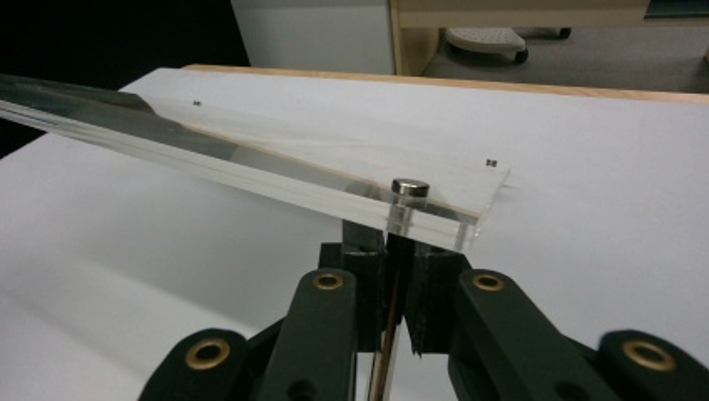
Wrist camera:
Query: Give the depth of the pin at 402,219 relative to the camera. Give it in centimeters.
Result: Somewhere near 7.9 cm.
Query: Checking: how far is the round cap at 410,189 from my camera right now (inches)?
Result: 3.4 in or so.
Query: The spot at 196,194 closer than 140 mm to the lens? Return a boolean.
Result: False
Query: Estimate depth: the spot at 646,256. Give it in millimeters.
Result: Roughly 220 mm.
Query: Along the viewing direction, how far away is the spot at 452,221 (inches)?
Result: The spot at 452,221 sits about 3.0 in away.
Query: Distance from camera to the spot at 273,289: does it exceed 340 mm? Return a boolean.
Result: False
